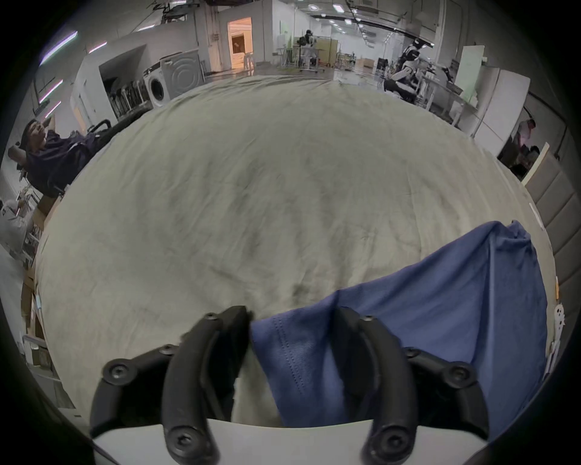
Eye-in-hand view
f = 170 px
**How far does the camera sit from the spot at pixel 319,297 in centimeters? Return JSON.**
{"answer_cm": 12.7}

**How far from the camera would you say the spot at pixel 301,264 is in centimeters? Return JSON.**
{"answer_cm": 14.0}

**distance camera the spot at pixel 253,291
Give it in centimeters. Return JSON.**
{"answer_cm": 12.9}

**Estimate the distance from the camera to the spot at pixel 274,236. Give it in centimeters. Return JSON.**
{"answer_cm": 15.5}

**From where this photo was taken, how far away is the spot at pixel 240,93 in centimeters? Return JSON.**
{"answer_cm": 42.1}

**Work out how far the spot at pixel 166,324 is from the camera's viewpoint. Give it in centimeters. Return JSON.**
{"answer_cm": 11.1}

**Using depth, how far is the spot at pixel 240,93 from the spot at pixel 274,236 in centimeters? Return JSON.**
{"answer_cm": 54.5}

